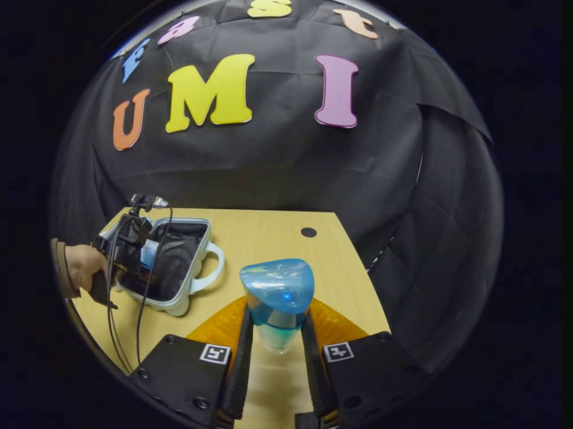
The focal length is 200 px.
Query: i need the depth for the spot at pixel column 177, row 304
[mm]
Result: The spot at pixel column 177, row 304 sits about 318 millimeters away.
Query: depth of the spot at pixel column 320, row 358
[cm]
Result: About 6.2 centimeters from the camera.
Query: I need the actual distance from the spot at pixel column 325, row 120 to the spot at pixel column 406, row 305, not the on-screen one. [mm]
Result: I'd say 1023 millimeters.
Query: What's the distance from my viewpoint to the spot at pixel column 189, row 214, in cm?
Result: Somewhere near 72.3 centimeters.
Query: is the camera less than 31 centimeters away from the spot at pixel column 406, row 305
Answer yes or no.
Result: No
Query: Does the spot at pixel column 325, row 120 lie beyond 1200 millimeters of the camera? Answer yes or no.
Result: No
